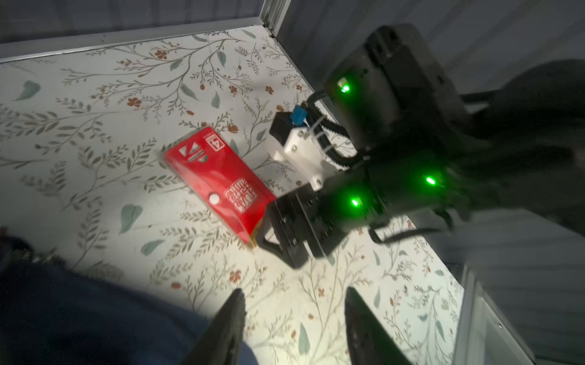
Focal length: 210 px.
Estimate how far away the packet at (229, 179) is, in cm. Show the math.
Actual size ~ 7.8 cm
Edge pixels: (205, 202), (246, 164)
Size in pixels = sqrt((246 - 205)**2 + (202 - 164)**2) = 56 px
Depth = focal length * actual size / size in pixels = 210 * 7.8 / 56 = 29.2 cm
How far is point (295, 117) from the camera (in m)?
0.223
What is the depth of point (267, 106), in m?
0.375
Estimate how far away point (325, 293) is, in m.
0.301
